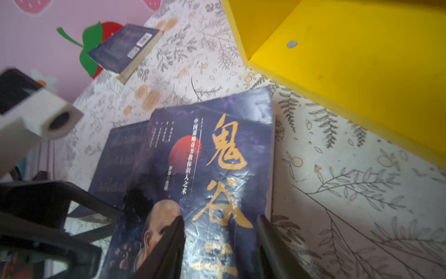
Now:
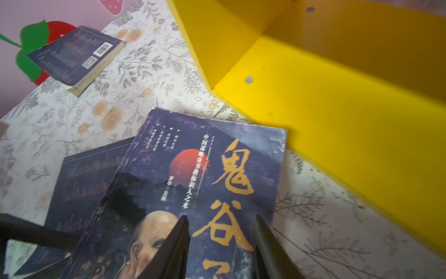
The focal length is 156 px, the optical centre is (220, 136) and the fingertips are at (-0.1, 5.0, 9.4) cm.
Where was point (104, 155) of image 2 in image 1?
[140, 130]
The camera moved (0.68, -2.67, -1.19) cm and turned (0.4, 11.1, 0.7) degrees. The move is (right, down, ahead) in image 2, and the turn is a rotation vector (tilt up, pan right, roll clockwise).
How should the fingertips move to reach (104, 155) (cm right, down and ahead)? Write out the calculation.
Same point in image 1: (140, 130)
Lens distortion: small, but non-square pixels can throw off triangulation
Depth by eye ≈ 20.9 cm
Right of the camera ≈ -15.5 cm
Down from the camera ≈ 2.4 cm
Offset = (right, down, depth) − fingertips = (-15.5, 2.4, 20.9) − (-0.1, 5.0, 9.4) = (-15.4, -2.6, 11.5) cm
Would the fingertips close on that exact spot? no
